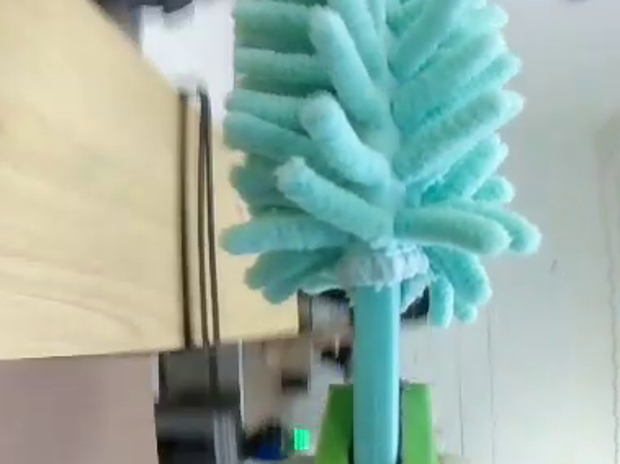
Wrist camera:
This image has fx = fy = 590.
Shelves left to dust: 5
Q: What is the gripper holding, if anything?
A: A fluffy duster's handle
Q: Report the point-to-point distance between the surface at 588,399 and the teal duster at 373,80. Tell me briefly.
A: The distance of the surface at 588,399 from the teal duster at 373,80 is about 334.1 centimeters.
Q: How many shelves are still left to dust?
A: There are 5 shelves left to dust.
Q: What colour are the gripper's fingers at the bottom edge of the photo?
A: The gripper's fingers are green.
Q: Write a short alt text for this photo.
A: A fluffy teal duster is held up close to the camera, with a blurry room turned on its side behind it.
